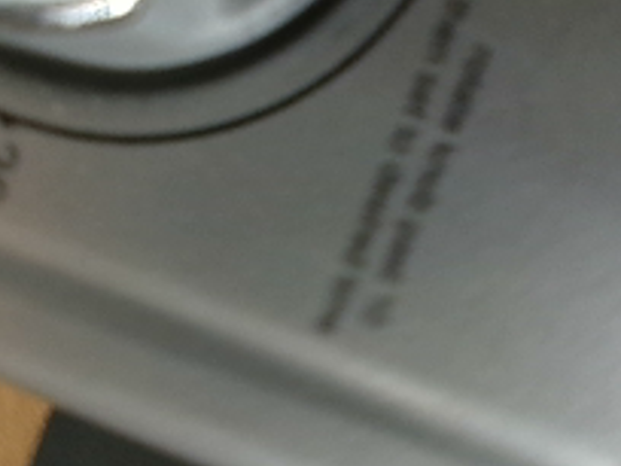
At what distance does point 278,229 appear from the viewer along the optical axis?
0.190 ft

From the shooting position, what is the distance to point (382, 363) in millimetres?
58

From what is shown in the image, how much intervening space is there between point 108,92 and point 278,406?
0.073 ft

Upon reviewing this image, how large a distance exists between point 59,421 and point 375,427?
0.40 metres

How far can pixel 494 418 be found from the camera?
0.06 metres

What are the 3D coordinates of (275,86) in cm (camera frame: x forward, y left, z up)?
(5.7, 0.2, 0.9)

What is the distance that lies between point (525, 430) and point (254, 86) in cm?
2.7

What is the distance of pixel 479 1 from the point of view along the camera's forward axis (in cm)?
5.6

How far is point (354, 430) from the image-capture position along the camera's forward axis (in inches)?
2.32

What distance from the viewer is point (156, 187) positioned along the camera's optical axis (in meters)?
0.06

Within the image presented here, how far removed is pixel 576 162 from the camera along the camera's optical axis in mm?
56

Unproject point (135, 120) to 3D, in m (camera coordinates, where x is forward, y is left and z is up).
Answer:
(0.058, 0.011, 0.007)

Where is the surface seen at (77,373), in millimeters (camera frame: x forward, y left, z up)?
(60, 15, -9)

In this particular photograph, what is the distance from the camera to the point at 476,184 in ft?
0.19

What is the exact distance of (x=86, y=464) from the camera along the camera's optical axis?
435mm

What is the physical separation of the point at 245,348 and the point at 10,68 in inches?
0.89
